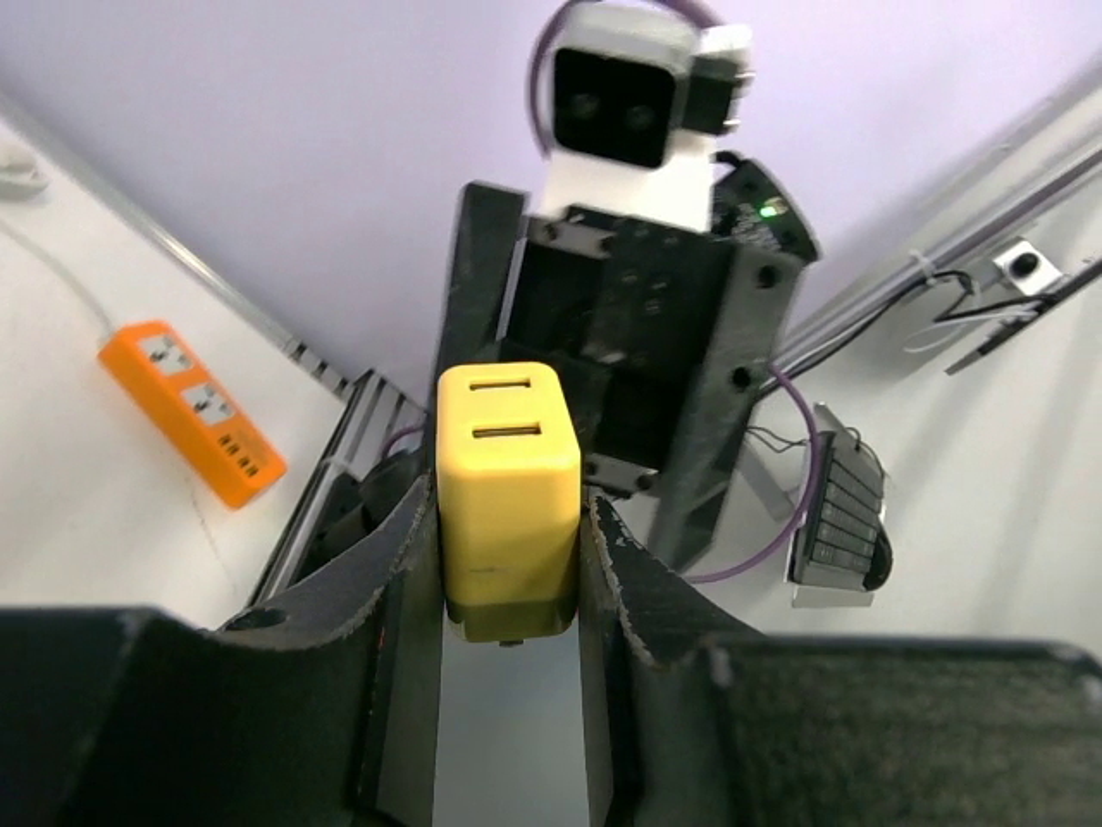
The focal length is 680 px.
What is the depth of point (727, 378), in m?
0.20
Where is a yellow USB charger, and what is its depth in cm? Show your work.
Position in the image: (507, 443)
Edges: (439, 504), (578, 499)
Size in the image = √((578 - 439)² + (504 - 499)²) = 139 px
Actual size ≈ 2.5 cm
Depth = focal length × actual size / size in the image = 680 × 2.5 / 139 = 12.2 cm
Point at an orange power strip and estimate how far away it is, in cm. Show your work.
Position in the image: (147, 354)
Edges: (123, 329), (262, 490)
Size in the image = √((262 - 123)² + (490 - 329)²) = 213 px
Actual size ≈ 15.9 cm
Depth = focal length × actual size / size in the image = 680 × 15.9 / 213 = 50.8 cm
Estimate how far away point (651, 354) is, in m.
0.22
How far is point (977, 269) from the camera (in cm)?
68.6
